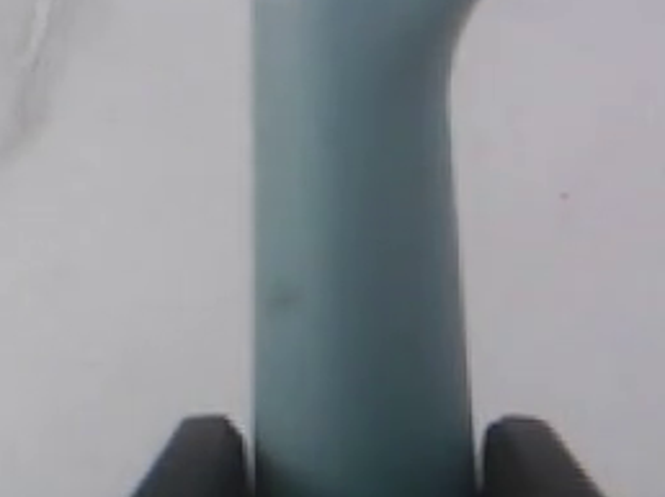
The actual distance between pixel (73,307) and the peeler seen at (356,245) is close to 6.2 inches.
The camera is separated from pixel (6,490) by 10.4 inches.
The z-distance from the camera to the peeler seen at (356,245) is 4.3 inches.
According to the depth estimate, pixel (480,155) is 9.4 inches from the camera.
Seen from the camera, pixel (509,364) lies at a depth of 9.5 inches.
